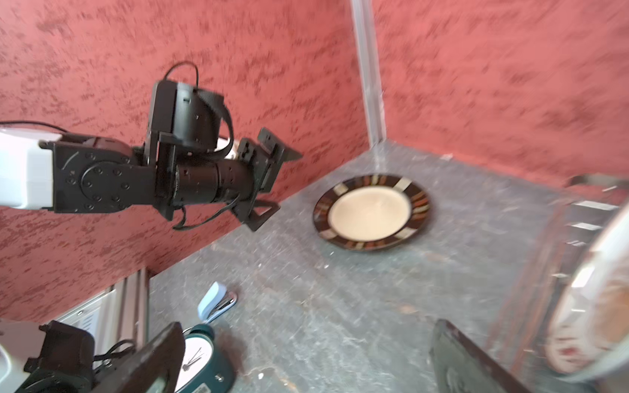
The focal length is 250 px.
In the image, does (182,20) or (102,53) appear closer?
(102,53)

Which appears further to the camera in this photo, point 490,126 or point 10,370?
point 490,126

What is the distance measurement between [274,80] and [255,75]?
49 millimetres

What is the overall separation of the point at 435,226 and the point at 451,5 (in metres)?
0.389

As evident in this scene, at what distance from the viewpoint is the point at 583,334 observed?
0.799 ft

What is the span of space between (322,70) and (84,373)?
0.679 meters

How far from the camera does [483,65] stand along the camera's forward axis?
48.6 centimetres

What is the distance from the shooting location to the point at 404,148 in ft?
2.297

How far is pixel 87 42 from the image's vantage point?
1.333 ft

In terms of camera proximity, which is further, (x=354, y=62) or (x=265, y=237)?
(x=354, y=62)

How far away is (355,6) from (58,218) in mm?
786

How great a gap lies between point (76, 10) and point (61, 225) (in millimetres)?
362

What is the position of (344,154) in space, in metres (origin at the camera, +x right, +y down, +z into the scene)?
(0.090, -0.121, 0.788)

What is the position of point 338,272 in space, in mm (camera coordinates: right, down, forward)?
(39, 121, 431)

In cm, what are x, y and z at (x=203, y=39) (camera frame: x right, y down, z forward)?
(-22.2, -29.5, 49.2)

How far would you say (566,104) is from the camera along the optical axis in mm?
417

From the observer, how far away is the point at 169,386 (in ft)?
0.287

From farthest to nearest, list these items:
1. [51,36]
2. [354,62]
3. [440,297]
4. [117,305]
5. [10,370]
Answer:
[354,62] > [117,305] > [51,36] > [440,297] > [10,370]

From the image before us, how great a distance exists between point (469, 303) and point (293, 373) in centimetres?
24.5

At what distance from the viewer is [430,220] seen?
0.472 metres

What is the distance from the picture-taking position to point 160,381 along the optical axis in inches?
3.29

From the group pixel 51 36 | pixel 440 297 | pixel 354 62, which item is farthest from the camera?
pixel 354 62

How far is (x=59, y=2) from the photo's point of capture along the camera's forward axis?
14.79 inches
